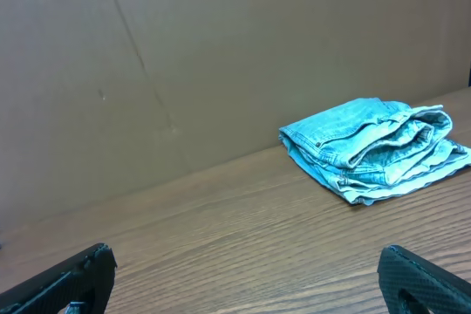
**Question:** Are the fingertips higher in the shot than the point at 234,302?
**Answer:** yes

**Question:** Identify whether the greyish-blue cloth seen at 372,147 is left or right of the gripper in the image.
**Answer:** right

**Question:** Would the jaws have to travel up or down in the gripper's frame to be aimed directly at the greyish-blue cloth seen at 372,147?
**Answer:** down

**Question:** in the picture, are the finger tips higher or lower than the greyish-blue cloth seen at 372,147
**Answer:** lower

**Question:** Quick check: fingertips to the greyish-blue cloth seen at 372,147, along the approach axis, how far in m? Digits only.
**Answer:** 0.302

